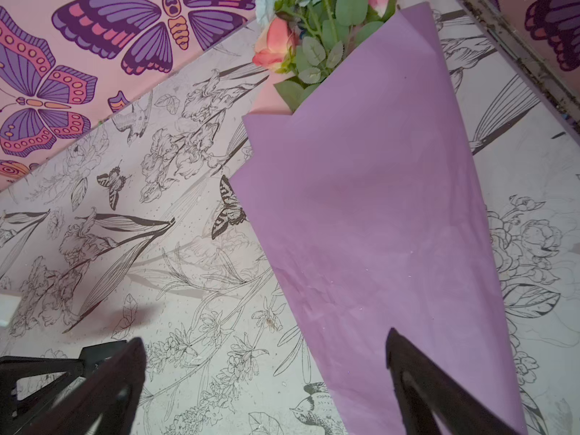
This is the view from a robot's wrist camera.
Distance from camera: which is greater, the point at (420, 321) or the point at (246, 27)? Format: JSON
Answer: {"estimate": "point at (246, 27)"}
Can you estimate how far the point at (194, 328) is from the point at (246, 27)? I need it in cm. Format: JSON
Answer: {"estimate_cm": 46.7}
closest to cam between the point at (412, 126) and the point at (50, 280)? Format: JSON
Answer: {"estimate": "point at (412, 126)"}
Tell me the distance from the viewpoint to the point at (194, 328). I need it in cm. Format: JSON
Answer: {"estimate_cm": 31.9}
